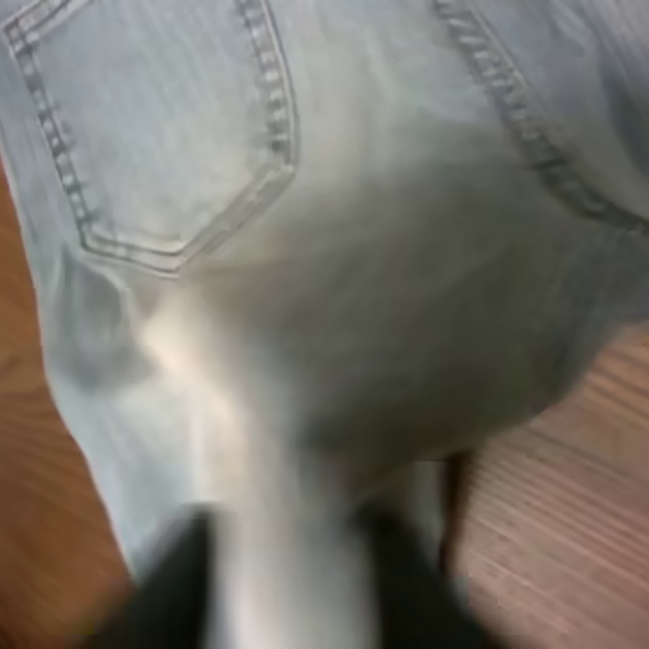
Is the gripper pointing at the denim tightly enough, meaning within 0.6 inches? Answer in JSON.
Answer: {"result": false}
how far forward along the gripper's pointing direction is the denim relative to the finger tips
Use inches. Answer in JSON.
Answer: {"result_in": 5.4}
